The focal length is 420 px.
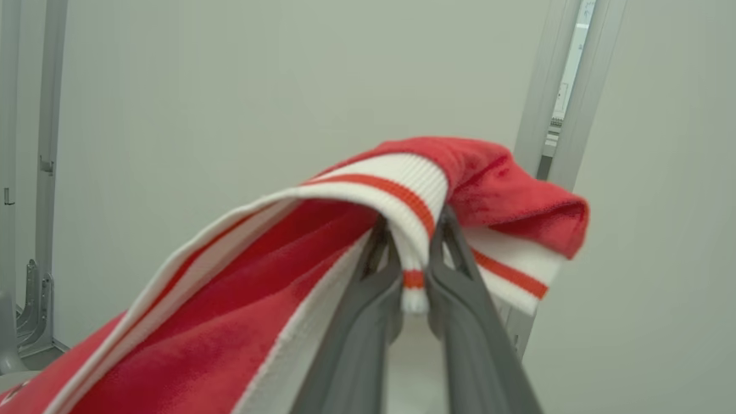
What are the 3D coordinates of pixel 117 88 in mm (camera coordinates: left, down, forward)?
(483, -229, 824)

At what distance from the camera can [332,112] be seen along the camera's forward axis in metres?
0.635

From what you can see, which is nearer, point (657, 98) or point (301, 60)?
point (657, 98)

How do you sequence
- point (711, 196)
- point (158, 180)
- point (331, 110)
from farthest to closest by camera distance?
point (158, 180) > point (331, 110) > point (711, 196)

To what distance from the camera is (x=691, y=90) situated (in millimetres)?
434

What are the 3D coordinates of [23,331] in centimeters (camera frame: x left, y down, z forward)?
(81.4, 29.4, 103.9)

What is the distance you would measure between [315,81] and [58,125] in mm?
640

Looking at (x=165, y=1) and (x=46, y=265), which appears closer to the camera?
(x=165, y=1)

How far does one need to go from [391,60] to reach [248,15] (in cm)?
26.4

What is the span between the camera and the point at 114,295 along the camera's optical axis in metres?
0.904

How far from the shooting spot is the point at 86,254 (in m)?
0.926

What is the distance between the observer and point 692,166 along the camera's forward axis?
447mm

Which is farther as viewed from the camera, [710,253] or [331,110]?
[331,110]

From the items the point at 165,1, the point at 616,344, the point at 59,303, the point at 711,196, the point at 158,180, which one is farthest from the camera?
the point at 59,303

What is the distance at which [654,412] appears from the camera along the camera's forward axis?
1.636 feet

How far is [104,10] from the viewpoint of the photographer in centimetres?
80.5

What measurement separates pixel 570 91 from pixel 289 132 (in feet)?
1.368

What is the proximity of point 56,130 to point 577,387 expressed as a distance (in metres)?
1.088

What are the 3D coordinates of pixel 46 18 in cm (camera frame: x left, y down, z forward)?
(64.6, -37.9, 84.5)

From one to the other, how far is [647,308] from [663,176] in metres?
0.163

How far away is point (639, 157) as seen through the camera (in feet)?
1.537

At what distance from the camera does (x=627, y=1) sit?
445 mm

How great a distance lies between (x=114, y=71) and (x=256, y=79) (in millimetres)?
340
